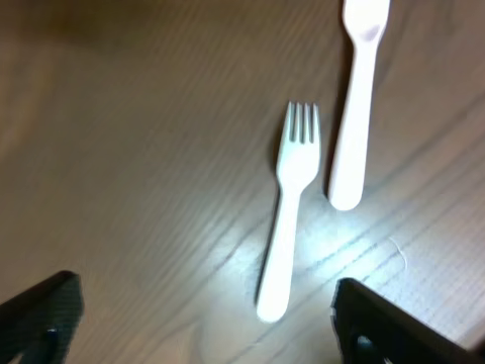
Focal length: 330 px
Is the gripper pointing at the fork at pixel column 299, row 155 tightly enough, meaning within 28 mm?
No
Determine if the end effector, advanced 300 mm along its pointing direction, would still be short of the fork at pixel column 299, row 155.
No
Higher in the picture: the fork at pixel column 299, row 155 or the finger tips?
The fork at pixel column 299, row 155
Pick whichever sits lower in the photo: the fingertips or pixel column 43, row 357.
Pixel column 43, row 357
